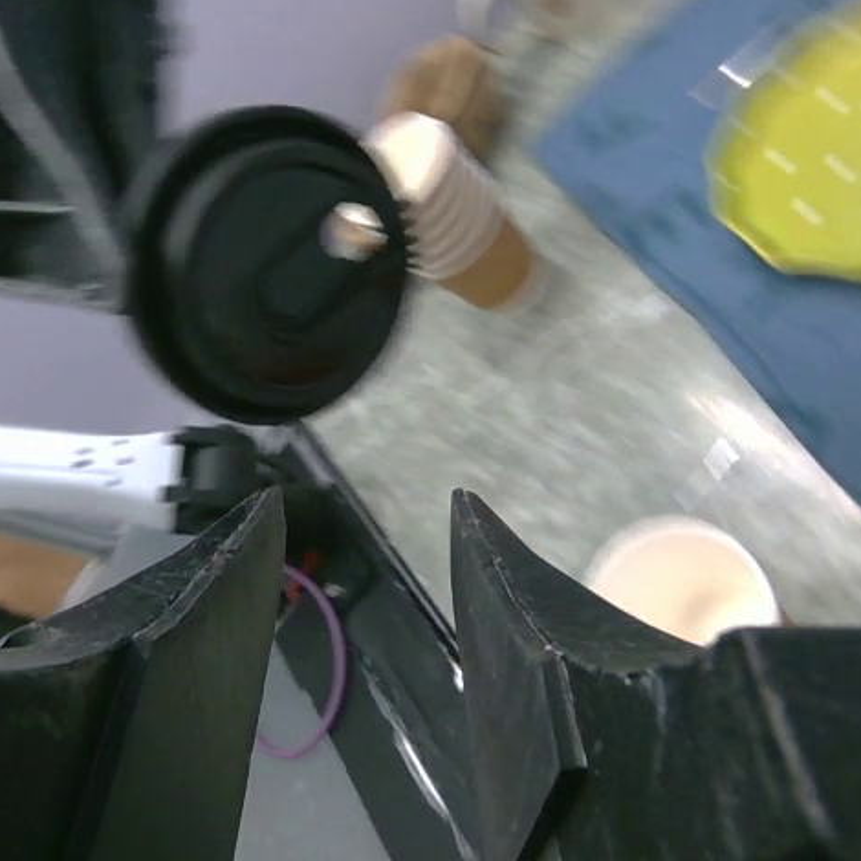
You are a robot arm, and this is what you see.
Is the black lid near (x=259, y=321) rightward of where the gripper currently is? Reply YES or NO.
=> NO
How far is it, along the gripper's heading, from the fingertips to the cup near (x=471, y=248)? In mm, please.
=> 340 mm
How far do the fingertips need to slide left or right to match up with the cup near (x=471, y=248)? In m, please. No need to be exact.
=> right 0.06 m
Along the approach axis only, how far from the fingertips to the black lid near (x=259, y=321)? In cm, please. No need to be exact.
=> 6 cm
